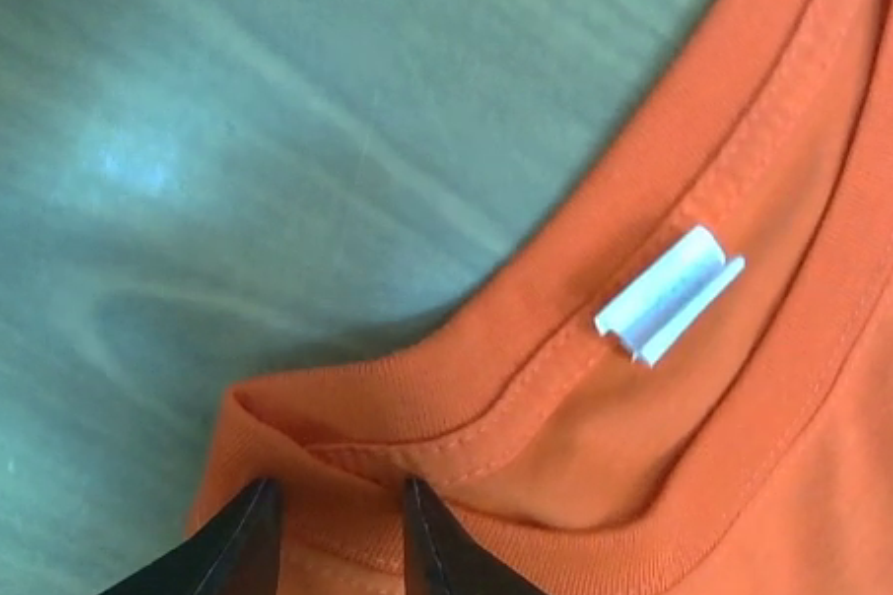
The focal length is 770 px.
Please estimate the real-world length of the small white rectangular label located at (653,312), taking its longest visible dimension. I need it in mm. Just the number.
28

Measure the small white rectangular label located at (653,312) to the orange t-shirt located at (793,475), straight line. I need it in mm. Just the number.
56

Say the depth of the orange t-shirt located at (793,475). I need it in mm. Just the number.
176

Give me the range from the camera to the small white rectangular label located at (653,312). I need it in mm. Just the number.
157

